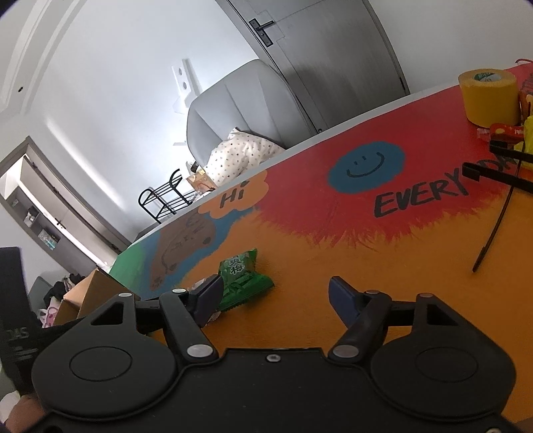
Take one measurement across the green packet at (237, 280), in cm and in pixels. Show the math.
Real span ~ 4.4 cm
Opposite edges: (228, 258), (247, 301)
Span in pixels = sqrt((247 - 228)**2 + (301 - 258)**2) = 47 px
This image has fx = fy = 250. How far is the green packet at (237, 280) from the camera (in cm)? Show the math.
Depth = focal length * real span / span in pixels = 250 * 4.4 / 47 = 23.4 cm
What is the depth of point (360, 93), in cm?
158.9
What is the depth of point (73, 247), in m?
2.90
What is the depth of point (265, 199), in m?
0.34
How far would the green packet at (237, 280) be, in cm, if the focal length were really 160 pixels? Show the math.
Depth = focal length * real span / span in pixels = 160 * 4.4 / 47 = 15.0 cm
